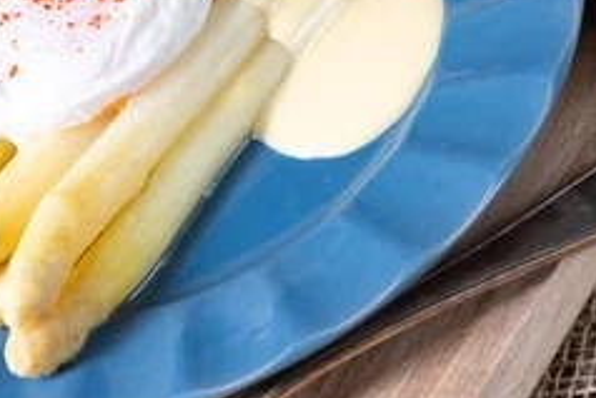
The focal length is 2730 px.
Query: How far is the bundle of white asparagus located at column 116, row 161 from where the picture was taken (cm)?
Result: 72.1 centimeters.
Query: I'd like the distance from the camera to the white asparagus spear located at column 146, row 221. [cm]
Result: 72.2 centimeters.
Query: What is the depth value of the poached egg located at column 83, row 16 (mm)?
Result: 741 millimeters.
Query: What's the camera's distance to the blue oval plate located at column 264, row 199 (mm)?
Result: 727 millimeters.
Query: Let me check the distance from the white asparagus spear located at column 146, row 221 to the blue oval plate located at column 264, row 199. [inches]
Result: 1.3 inches.
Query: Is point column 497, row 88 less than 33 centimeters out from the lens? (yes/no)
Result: No.
